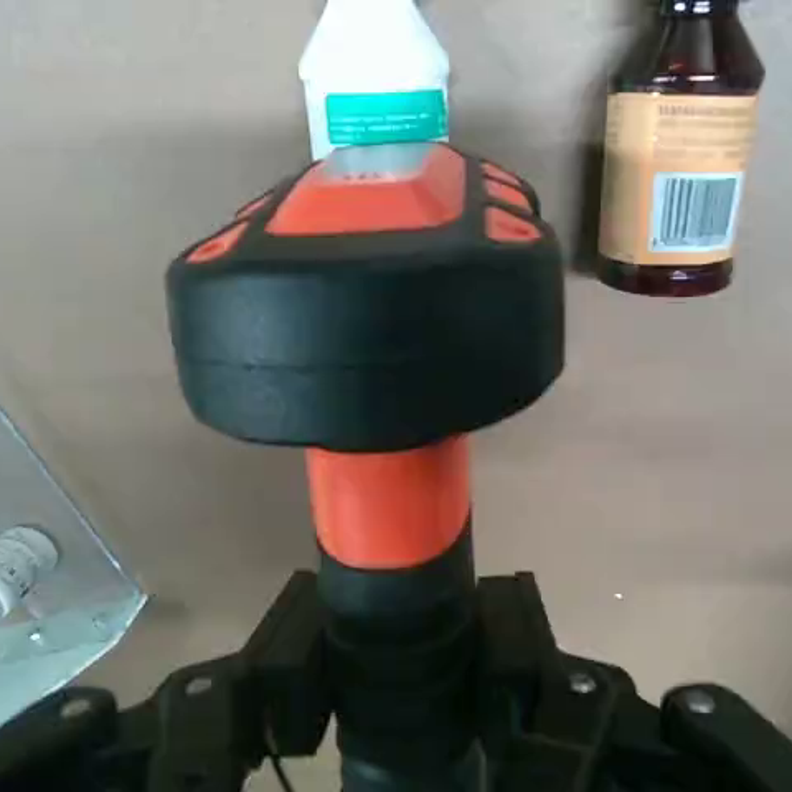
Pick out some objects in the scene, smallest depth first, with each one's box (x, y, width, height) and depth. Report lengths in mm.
- brown bottle: [599, 0, 165, 297]; 175 mm
- white plastic bottle: [299, 0, 151, 160]; 179 mm

